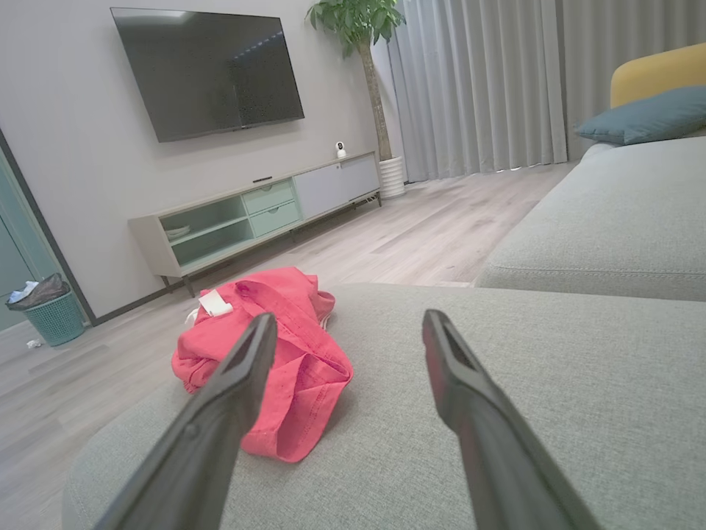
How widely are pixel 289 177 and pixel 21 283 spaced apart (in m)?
1.825

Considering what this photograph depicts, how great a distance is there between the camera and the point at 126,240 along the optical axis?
7.010 ft

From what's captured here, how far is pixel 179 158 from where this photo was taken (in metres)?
2.365

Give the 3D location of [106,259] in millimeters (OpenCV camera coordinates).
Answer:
(-1433, -32, 2059)

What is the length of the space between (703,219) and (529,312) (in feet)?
1.257

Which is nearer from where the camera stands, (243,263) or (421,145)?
(243,263)

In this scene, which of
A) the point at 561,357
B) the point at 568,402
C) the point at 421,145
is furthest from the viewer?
the point at 421,145

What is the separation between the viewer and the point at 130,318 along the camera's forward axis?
1.998m

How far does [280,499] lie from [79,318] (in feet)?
7.422

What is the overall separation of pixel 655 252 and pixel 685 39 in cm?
323.6

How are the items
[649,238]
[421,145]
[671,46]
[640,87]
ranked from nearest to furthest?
[649,238]
[640,87]
[671,46]
[421,145]

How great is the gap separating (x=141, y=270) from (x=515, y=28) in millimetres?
3506

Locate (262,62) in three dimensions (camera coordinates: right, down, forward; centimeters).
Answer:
(-65.4, -146.2, 270.7)

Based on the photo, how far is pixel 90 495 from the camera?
1.008 ft

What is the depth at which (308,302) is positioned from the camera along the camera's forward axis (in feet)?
1.297

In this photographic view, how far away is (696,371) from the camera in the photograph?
0.813ft

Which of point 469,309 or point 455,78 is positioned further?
point 455,78

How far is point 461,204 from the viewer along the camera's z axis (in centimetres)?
266.1

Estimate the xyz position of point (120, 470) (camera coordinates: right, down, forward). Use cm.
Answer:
(-22.2, 19.5, 31.9)

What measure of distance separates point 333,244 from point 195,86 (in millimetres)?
1322

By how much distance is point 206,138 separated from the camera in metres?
2.496

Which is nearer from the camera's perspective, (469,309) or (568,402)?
(568,402)

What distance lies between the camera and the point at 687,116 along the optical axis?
1.257 m
